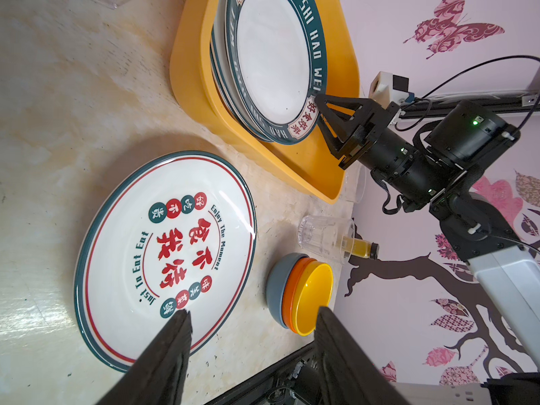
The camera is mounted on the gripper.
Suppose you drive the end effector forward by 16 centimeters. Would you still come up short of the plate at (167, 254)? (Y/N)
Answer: N.
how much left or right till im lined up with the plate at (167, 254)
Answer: 8.1 centimeters left.
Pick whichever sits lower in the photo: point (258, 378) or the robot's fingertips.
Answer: Point (258, 378).
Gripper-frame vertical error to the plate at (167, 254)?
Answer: 6.6 centimeters down.
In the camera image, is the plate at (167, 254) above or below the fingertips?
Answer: Above.
